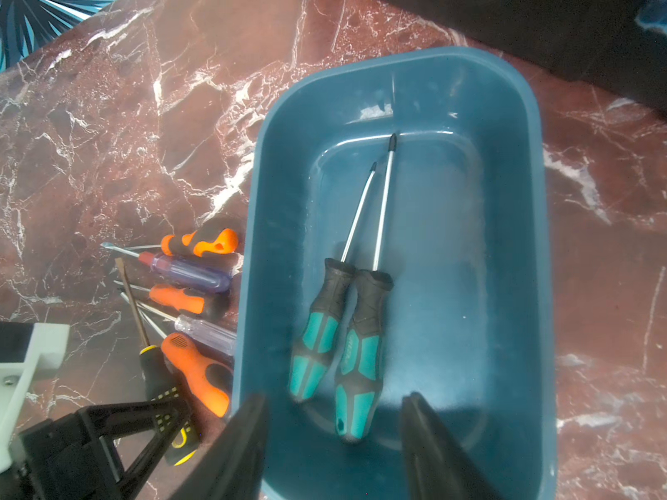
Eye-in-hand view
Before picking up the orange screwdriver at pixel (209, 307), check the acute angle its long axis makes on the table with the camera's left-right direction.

about 10 deg

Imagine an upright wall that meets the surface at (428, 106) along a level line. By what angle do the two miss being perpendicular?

about 84 deg

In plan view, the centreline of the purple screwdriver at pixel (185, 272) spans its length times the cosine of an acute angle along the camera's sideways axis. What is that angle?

about 14 deg

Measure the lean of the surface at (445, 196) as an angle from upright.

about 89 deg

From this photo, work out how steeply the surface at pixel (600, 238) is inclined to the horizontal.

about 0 deg

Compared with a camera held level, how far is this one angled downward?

about 70 deg

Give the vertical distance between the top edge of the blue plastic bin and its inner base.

about 0.062m

